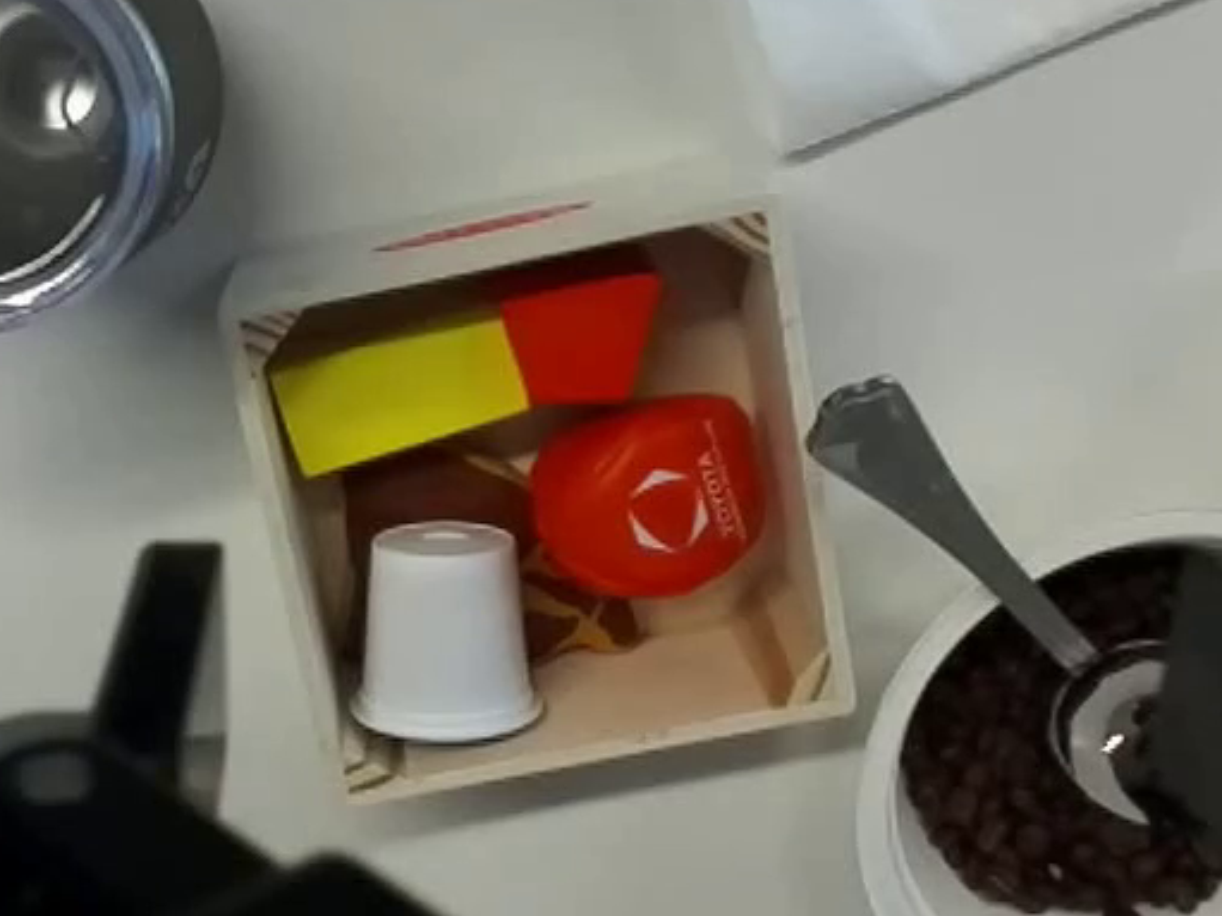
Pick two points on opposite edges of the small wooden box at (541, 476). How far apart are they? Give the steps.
Real size ~ 13.8 cm
Edges: (491, 211), (595, 761)
Size in the image = sqrt((595 - 491)**2 + (761 - 211)**2) = 560 px
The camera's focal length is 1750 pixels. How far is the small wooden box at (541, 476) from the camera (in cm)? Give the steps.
Distance = focal length * real size / size in the image = 1750 * 13.8 / 560 = 43.1 cm
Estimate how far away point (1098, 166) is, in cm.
45.1
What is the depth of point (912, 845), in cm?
45.9
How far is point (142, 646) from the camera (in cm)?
13.6
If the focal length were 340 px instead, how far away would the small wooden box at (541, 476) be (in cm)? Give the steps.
Distance = focal length * real size / size in the image = 340 * 13.8 / 560 = 8.4 cm
